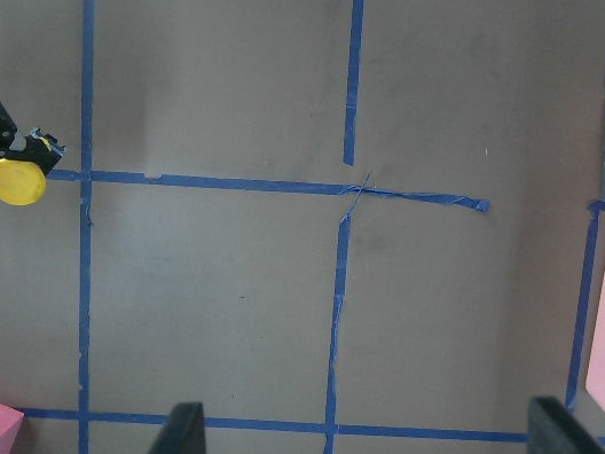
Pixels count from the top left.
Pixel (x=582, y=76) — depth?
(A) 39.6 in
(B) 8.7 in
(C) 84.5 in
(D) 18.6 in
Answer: D
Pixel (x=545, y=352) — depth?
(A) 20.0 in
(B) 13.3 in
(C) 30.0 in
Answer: A
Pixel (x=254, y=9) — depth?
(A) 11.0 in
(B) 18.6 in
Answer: B
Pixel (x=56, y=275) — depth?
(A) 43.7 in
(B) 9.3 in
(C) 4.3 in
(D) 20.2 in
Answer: D
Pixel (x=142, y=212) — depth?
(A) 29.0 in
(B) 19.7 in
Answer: B
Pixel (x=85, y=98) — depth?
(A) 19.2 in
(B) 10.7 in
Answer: A
